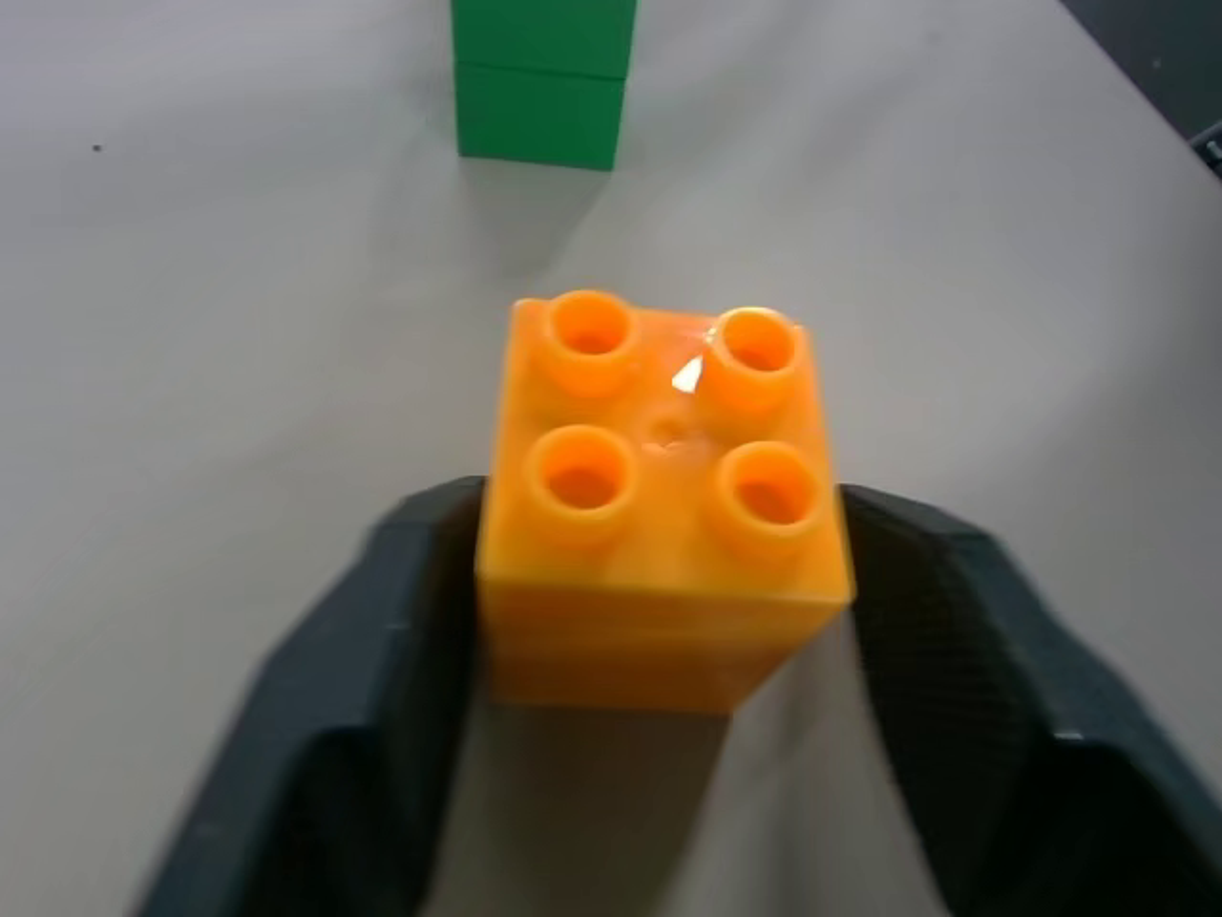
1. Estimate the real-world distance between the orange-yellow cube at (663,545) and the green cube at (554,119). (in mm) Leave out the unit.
109
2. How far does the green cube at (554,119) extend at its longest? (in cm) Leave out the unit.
3.2
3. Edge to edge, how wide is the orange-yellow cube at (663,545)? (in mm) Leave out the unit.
36
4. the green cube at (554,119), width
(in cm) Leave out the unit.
1.8
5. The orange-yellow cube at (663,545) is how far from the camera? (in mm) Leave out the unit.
73
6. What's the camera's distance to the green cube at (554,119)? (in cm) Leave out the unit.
14.9
